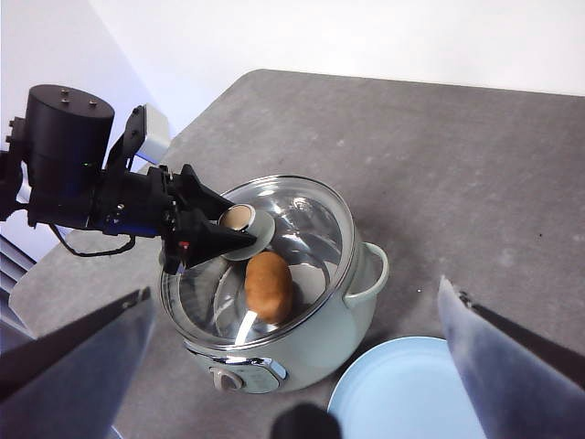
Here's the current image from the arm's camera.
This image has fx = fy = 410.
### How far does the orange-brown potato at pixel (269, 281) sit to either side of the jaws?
Left: 3.5 cm.

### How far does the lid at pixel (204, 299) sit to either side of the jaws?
Left: 12.2 cm.

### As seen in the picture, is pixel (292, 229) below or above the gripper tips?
Above.

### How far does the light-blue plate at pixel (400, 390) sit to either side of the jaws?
Right: 11.2 cm.

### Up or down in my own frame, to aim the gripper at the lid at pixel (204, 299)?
Down.

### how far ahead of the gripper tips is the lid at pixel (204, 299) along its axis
Around 34.0 cm.

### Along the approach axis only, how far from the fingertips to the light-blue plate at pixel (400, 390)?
Around 24.0 cm.

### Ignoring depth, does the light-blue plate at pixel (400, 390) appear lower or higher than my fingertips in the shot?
Lower.

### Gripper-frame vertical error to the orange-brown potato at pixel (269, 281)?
Down: 17.0 cm.

